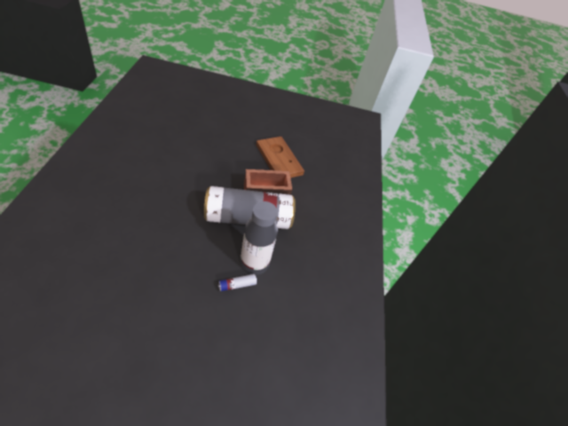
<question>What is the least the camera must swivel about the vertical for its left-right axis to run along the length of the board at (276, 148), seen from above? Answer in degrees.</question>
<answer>65</answer>
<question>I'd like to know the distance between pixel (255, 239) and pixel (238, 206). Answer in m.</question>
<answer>0.094</answer>
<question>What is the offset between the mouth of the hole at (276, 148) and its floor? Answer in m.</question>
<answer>0.007</answer>
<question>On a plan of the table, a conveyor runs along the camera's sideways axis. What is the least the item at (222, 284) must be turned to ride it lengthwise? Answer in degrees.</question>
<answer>17</answer>
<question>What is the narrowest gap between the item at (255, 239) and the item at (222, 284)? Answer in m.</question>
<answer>0.004</answer>
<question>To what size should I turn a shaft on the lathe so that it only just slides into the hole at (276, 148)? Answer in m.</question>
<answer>0.026</answer>
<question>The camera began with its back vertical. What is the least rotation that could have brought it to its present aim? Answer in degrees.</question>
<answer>49</answer>
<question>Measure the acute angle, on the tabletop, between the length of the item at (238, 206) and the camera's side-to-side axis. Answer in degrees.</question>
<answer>0</answer>
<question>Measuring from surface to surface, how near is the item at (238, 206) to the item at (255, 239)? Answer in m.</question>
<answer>0.033</answer>
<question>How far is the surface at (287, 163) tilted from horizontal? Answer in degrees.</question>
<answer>1</answer>
